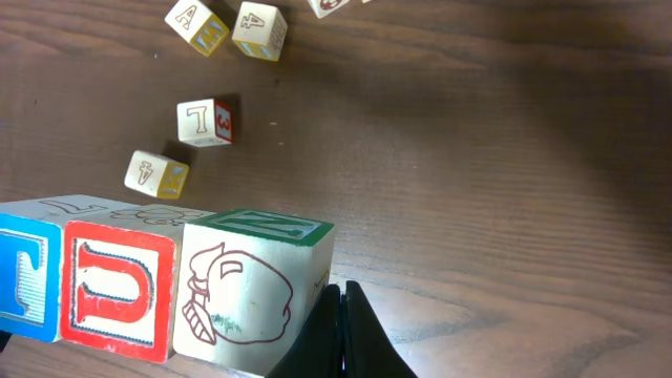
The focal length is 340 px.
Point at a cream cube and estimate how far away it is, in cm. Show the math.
Position in the image: (259, 32)
Edge pixels: (236, 24), (284, 37)
Span in pixels = √((284 - 236)² + (37 - 24)²) = 50 px
True span ≈ 3.6 cm
Distance = focal length × true span / span in pixels = 340 × 3.6 / 50 = 24.5 cm
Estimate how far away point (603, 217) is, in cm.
22.9
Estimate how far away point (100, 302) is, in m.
0.077
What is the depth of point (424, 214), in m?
0.250
